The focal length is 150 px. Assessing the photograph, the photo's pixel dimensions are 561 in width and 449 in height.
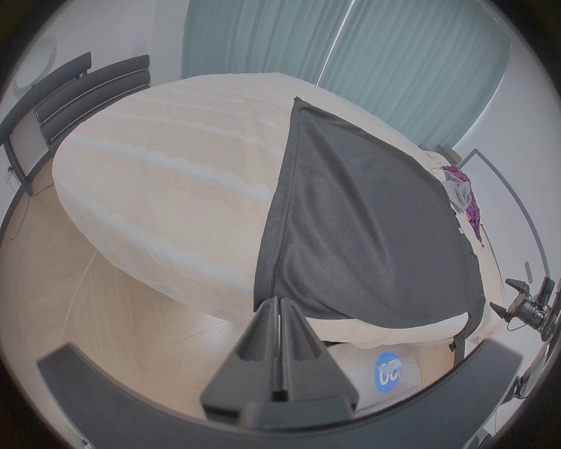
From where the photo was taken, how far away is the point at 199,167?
4.97 inches

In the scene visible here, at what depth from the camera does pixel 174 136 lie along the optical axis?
14.0cm

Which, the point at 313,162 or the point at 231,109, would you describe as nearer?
the point at 313,162

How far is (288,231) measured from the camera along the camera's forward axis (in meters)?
0.119

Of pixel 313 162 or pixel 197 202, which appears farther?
pixel 313 162

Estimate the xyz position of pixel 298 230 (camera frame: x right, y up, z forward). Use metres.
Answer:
(0.015, -0.005, 0.122)

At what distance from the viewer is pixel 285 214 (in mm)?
125

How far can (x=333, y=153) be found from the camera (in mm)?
197

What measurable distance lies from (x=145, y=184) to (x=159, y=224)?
4.4 centimetres

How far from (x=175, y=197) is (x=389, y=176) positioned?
329 mm

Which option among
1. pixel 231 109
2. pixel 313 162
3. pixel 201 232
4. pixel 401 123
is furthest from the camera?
pixel 401 123

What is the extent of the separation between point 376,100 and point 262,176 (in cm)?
172.5

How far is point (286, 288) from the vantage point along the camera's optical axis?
0.098 meters

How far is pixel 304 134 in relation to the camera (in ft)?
0.699

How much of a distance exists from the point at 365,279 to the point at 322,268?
44 millimetres

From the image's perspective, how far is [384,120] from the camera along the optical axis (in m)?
1.157

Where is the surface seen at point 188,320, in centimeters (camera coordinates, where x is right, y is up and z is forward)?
(-27.7, -28.9, 36.3)

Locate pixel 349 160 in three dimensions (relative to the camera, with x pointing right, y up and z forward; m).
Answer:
(0.112, 0.103, 0.221)

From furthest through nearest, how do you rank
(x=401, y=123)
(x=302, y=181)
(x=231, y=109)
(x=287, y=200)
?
1. (x=401, y=123)
2. (x=231, y=109)
3. (x=302, y=181)
4. (x=287, y=200)

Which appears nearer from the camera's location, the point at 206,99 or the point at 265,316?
the point at 265,316

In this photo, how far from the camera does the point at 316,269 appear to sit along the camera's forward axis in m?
0.107

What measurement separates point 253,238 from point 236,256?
18 mm

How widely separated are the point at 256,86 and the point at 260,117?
0.297m
